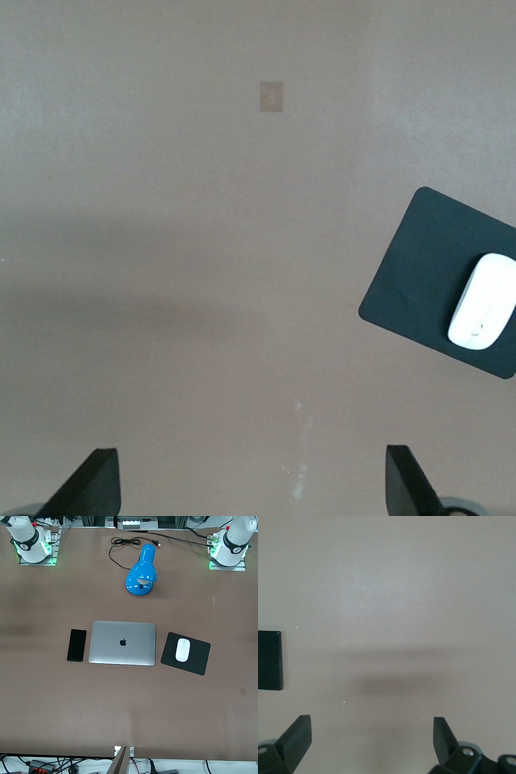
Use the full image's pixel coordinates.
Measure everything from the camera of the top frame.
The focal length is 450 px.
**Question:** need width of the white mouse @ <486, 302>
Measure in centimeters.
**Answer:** Approximately 6.2cm.

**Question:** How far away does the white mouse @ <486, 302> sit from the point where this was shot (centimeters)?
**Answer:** Maybe 49.3cm.

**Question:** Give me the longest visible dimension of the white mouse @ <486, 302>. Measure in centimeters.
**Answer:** 10.8cm or so.

